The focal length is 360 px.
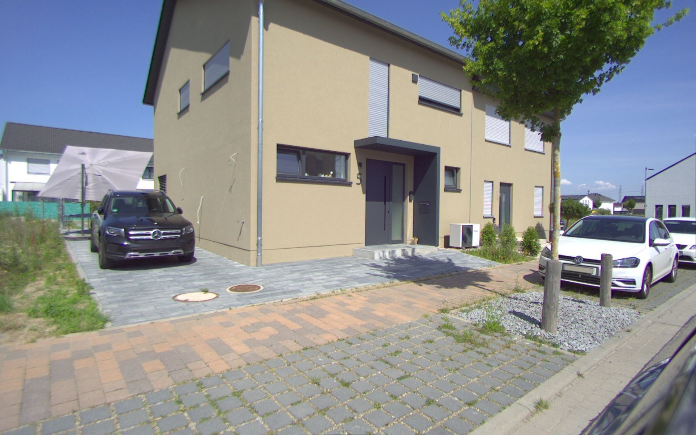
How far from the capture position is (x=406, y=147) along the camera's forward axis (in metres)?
10.1

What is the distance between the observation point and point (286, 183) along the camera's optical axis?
8545 mm

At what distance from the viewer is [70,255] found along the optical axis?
937 cm

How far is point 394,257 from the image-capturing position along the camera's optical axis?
30.6ft

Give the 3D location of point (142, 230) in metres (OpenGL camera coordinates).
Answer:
(-4.09, -0.34, -7.32)

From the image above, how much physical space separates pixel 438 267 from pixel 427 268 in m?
0.40

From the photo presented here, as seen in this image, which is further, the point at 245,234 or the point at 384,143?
the point at 384,143

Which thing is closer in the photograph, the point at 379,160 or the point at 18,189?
the point at 379,160

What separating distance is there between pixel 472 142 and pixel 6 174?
3915cm

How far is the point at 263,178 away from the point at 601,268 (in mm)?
6790

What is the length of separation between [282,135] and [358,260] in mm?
3409

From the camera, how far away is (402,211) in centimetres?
1126

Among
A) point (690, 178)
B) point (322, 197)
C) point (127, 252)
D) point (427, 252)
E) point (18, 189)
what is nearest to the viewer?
point (127, 252)

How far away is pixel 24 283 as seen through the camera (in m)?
6.16

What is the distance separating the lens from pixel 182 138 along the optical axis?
42.0 feet

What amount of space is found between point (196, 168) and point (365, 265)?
6.54 metres

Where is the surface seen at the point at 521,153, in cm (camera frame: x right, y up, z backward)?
(757, 247, -1534)

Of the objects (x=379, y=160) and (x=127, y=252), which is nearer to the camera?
(x=127, y=252)

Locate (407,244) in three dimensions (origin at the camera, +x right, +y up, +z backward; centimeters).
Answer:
(191, -88, -1070)

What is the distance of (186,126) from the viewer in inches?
488

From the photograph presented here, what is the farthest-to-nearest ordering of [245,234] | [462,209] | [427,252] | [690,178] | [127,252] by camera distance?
[690,178] → [462,209] → [427,252] → [245,234] → [127,252]

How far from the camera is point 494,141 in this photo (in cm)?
1412

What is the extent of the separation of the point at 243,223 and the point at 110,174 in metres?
7.73
